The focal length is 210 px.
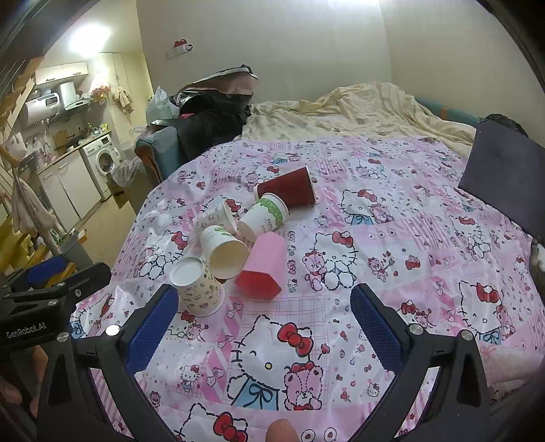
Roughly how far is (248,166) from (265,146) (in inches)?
9.97

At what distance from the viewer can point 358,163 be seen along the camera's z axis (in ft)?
1.93

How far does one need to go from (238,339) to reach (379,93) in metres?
1.66

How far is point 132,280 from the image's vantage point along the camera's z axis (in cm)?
33.2

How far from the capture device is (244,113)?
4.237 ft

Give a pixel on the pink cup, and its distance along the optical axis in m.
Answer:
(264, 269), 0.274 m

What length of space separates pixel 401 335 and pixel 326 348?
0.18m

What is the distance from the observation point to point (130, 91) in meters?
2.29

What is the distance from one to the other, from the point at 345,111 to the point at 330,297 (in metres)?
1.31

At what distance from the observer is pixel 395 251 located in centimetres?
31.7

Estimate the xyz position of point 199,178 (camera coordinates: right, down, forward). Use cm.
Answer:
(-19.7, -14.5, 60.8)

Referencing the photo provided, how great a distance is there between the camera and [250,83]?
104.8cm

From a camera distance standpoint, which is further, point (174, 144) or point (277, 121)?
point (277, 121)

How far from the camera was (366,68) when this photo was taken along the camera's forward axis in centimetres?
117.5

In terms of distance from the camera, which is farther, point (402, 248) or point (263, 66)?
point (263, 66)

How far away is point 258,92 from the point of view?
1438 millimetres

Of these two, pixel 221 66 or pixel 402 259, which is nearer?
pixel 402 259

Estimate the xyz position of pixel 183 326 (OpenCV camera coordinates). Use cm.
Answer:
(-11.9, 14.9, 26.9)
